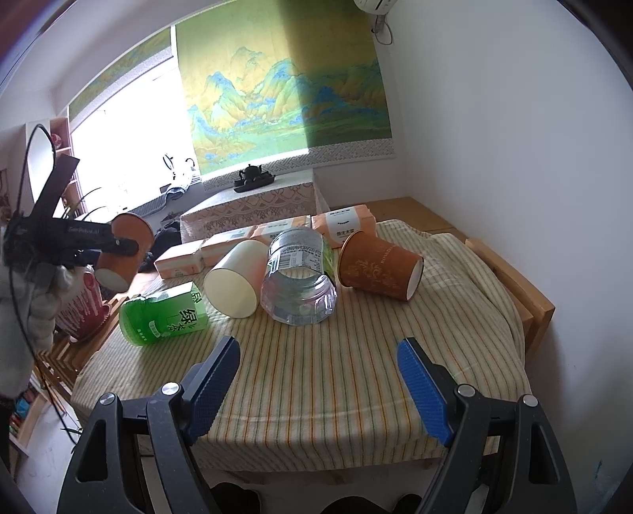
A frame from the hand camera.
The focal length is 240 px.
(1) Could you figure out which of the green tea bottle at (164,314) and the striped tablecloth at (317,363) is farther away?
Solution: the green tea bottle
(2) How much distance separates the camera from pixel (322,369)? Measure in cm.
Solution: 21.2 centimetres
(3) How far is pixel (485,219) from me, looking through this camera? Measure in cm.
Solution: 85.8 centimetres
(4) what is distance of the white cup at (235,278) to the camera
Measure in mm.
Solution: 267 millimetres
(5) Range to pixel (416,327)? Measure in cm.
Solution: 22.3 centimetres
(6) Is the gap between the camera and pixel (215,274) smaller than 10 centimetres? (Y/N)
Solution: N
